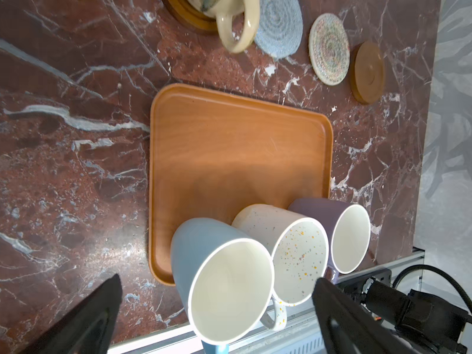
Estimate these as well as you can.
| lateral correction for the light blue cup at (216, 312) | Right 0.1 centimeters. |
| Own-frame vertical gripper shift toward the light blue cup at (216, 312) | Down. |
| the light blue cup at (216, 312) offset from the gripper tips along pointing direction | 5.2 centimeters. |
